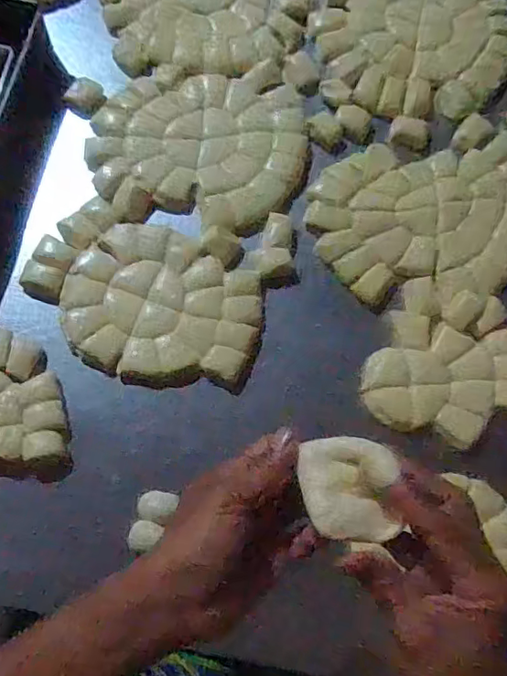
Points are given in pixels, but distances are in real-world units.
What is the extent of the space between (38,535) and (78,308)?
0.230 m

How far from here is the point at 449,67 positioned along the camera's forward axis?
681mm

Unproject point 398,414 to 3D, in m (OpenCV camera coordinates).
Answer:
(0.145, 0.079, 0.555)

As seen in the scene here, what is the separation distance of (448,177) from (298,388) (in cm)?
29.6

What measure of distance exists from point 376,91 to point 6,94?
0.411 meters

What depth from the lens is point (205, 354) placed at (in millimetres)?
559

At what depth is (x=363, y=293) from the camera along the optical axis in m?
0.600

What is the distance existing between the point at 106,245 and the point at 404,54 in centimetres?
42.0

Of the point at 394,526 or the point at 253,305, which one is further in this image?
the point at 253,305

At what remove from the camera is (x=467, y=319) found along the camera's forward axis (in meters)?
0.592

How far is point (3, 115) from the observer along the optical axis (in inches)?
22.18

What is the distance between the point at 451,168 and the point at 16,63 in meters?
0.489

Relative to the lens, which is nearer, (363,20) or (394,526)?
(394,526)

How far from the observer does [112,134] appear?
618mm

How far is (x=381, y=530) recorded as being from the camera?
0.324m

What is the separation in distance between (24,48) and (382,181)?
412 mm

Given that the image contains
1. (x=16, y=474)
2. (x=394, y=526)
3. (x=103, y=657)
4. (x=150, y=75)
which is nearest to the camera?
(x=103, y=657)

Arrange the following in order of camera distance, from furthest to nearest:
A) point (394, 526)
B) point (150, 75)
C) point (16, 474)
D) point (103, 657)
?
1. point (150, 75)
2. point (16, 474)
3. point (394, 526)
4. point (103, 657)

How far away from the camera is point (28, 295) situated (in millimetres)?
562

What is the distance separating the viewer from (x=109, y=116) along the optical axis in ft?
2.052

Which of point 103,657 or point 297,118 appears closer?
point 103,657

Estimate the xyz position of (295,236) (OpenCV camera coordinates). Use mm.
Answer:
(44, -110, 612)

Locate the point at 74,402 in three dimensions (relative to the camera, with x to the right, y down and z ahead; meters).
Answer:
(-0.180, 0.065, 0.532)
